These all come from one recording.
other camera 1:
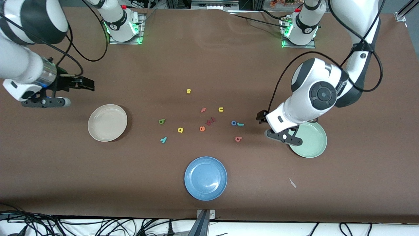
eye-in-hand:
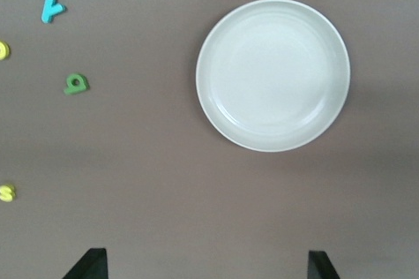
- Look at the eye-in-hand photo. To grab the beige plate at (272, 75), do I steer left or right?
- Hmm, right.
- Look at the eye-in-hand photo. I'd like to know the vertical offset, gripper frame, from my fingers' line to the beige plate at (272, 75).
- Jog 10.3cm up.
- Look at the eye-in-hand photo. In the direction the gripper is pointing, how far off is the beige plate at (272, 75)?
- 30.8cm along the approach axis.
